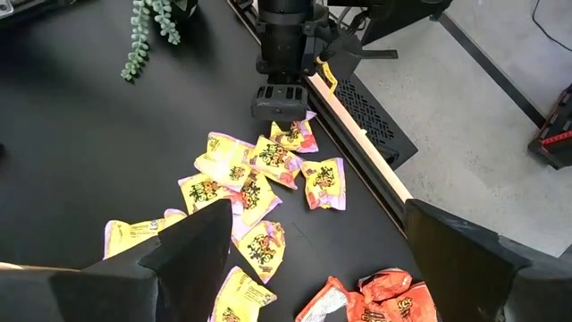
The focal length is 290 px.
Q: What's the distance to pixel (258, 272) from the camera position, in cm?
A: 37.0 cm.
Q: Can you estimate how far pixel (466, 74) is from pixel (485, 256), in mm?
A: 1771 mm.
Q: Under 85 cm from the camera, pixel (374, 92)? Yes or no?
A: No.
